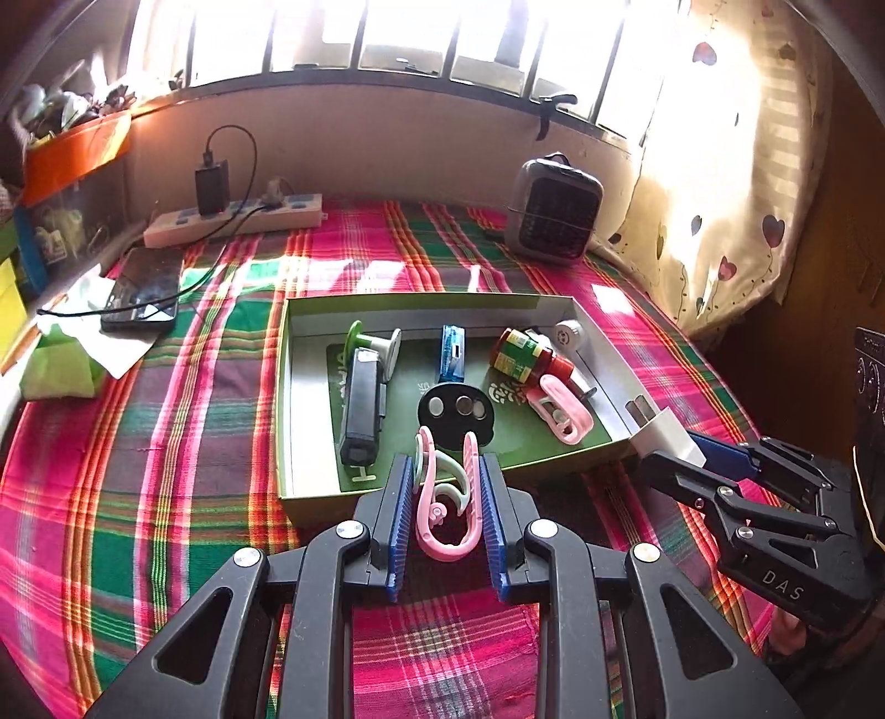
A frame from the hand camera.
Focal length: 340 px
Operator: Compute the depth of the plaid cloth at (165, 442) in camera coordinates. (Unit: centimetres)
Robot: It's 15.8 centimetres away.
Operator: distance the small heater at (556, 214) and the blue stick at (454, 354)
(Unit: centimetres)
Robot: That's roughly 28.4 centimetres.
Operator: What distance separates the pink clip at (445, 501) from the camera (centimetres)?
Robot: I'd say 12.0 centimetres.
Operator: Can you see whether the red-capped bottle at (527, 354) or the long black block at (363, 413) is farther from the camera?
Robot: The red-capped bottle is farther.
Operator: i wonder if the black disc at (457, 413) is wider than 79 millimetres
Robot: nope
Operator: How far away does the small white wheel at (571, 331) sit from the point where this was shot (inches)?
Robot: It's roughly 10.6 inches from the lens.
